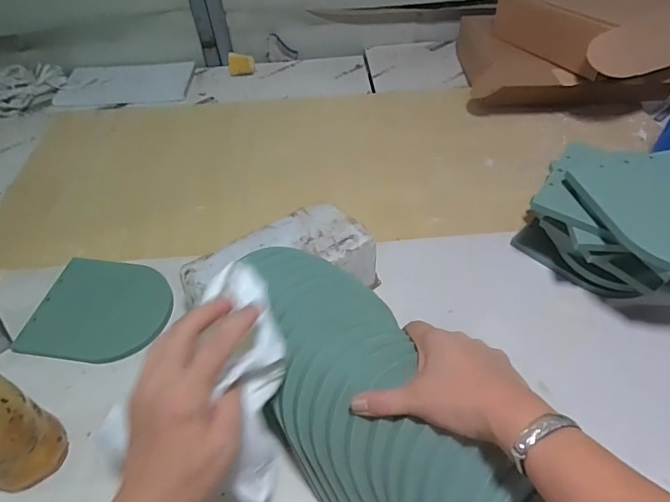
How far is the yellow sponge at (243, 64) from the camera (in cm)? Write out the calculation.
Edge pixels: (228, 64), (255, 64)
True size: about 6.3 cm
Apparent size = 255 - 228 = 27 px
Focal length: about 440 px
Depth = focal length * true size / apparent size = 440 * 6.3 / 27 = 102.7 cm
